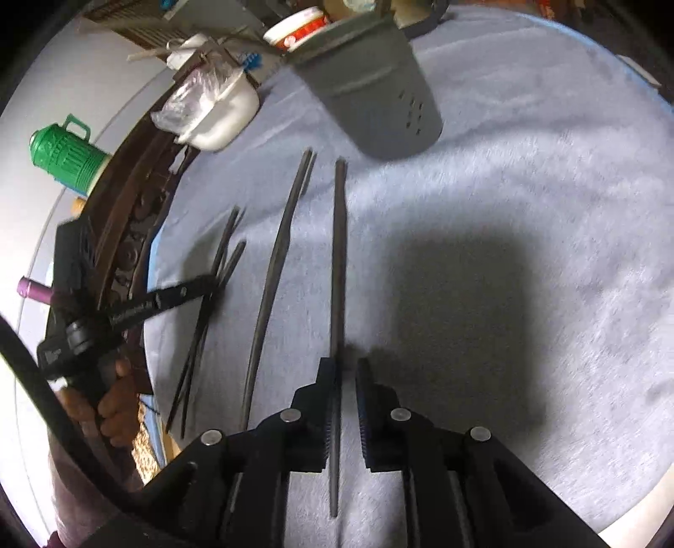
Camera-to-spot at (255, 445) range? Round it. Spell it out.
=> Six centimetres
Which one is less deep in the scene, the spot at (175, 265) or the chopstick at pixel (338, 261)?
=> The chopstick at pixel (338, 261)
If you measured straight from the grey perforated holder at pixel (370, 89) to the spot at (300, 408) with a ruler, what would you get? Round it. Spell it out.
=> Sixteen centimetres
